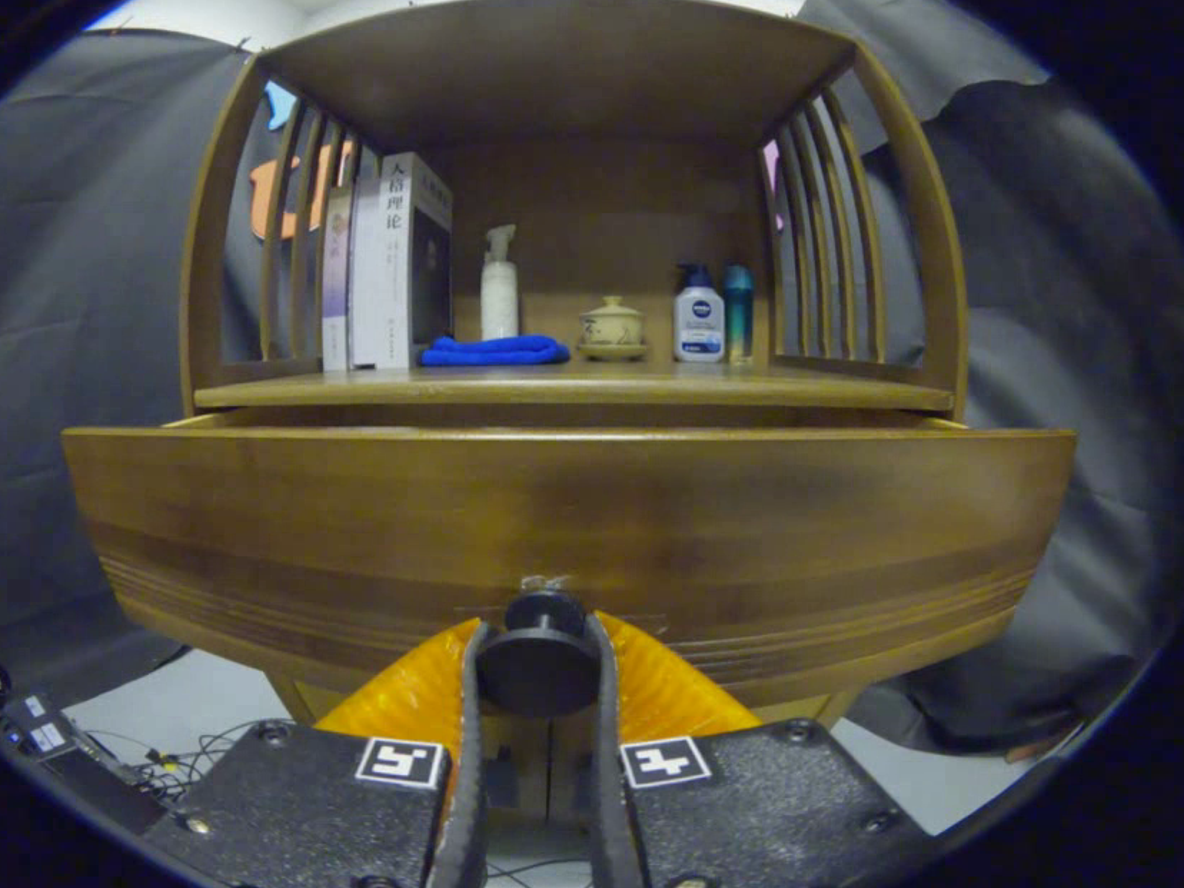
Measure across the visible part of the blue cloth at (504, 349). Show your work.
Real size ~ 13.9 cm
Endpoints: (425, 351), (566, 349)
Size in the image = sqrt((566 - 425)**2 + (351 - 349)**2) = 141 px
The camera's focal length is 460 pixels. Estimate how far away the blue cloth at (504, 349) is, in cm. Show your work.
Distance from the camera = focal length * real size / size in the image = 460 * 13.9 / 141 = 45.3 cm
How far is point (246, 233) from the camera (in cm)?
84.3
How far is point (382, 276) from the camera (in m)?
0.41
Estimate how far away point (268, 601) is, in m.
0.15
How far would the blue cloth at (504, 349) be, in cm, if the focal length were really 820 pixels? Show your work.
Distance from the camera = focal length * real size / size in the image = 820 * 13.9 / 141 = 80.8 cm
